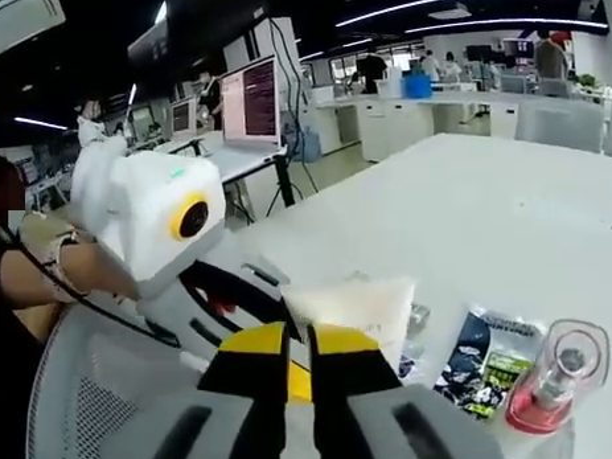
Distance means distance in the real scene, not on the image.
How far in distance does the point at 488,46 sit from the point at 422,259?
5.607m

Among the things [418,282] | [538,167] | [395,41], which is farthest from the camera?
[395,41]

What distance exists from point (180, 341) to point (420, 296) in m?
0.297

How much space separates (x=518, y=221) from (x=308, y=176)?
2.852m

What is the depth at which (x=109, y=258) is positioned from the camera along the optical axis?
0.440 ft

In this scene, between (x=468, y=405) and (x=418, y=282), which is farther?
(x=418, y=282)

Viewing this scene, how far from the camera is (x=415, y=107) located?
2.366m

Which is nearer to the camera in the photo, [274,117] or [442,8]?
[274,117]

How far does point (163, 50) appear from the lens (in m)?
1.119

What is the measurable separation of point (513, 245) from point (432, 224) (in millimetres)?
161

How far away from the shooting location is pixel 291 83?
4022 millimetres

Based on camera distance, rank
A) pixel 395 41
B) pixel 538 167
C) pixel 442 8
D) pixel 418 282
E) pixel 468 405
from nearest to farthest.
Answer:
1. pixel 468 405
2. pixel 418 282
3. pixel 538 167
4. pixel 442 8
5. pixel 395 41

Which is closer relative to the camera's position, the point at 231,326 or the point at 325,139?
the point at 231,326

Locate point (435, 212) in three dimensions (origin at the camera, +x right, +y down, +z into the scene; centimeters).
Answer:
(25.8, -2.9, 51.3)

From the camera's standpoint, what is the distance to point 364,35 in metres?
4.596

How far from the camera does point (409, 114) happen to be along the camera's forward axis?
8.036ft

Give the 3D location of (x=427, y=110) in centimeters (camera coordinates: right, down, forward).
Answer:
(125.1, -117.9, 245.6)

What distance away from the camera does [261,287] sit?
0.582 feet

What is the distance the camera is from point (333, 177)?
2986mm

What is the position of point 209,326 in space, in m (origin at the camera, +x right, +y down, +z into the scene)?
(-0.054, 0.056, 0.147)

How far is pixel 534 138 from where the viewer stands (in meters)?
0.829

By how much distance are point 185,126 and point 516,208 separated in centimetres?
154.0

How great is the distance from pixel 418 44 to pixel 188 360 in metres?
6.266
